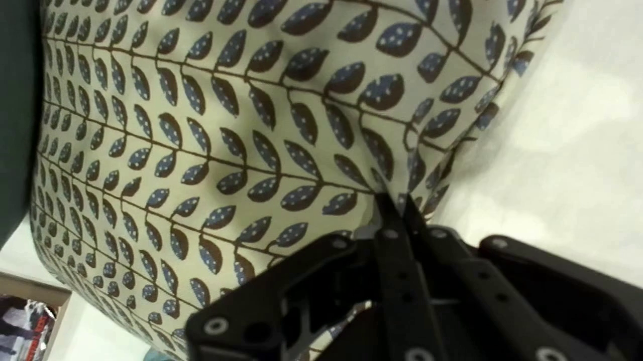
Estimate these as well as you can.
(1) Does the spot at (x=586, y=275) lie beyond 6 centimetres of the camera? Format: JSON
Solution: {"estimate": true}
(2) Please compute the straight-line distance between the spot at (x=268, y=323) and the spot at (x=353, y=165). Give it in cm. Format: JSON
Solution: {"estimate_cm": 9.0}
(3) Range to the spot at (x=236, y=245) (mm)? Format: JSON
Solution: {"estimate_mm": 200}
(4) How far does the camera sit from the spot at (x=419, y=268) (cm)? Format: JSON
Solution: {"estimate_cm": 10.1}
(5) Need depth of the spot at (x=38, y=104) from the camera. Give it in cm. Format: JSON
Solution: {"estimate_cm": 29.3}
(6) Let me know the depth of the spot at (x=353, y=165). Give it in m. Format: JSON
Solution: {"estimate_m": 0.163}
